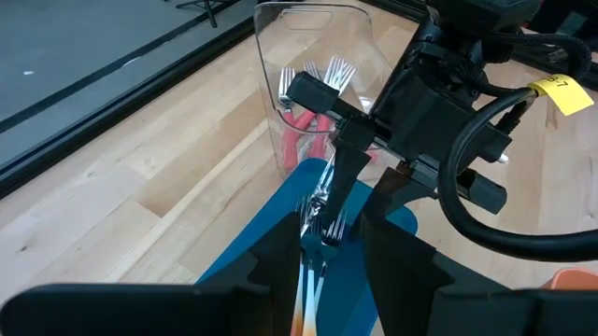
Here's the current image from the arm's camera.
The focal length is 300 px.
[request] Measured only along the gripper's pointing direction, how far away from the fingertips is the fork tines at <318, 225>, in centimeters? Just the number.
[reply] 14.0
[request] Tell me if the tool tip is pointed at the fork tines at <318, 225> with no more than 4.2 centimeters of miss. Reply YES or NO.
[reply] NO
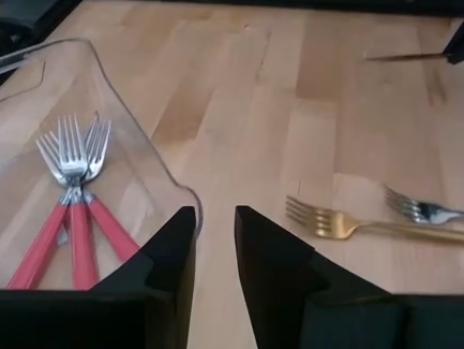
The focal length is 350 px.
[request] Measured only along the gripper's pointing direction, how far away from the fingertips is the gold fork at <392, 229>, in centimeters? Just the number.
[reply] 15.1
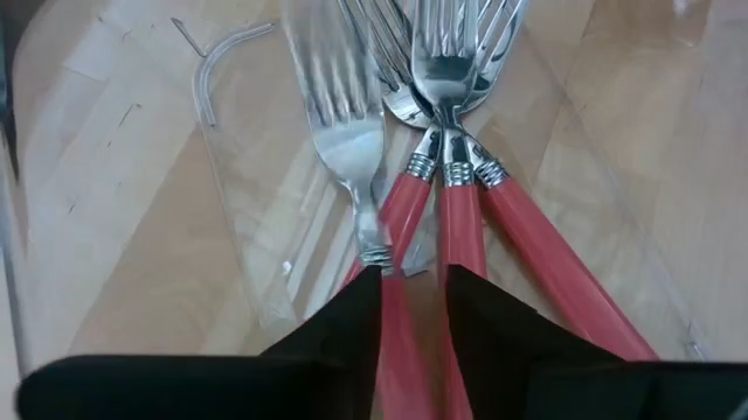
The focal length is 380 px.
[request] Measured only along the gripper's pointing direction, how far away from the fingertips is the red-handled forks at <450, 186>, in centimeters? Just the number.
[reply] 3.2
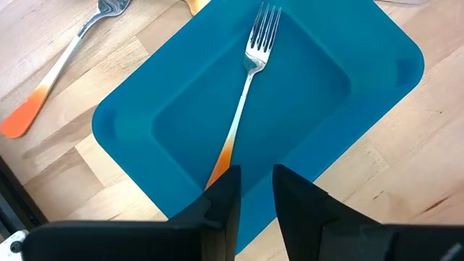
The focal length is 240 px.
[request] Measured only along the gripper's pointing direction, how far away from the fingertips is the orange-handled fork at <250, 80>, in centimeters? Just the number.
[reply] 11.4
